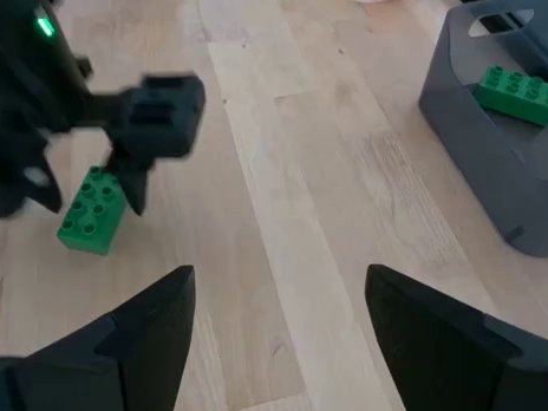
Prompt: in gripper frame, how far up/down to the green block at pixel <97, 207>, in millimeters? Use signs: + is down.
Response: 29

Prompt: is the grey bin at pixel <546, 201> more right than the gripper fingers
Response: Yes.

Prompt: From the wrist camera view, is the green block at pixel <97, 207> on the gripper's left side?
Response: Yes.

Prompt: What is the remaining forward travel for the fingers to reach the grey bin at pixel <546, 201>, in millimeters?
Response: 125

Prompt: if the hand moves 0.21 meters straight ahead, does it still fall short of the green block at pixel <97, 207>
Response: No.

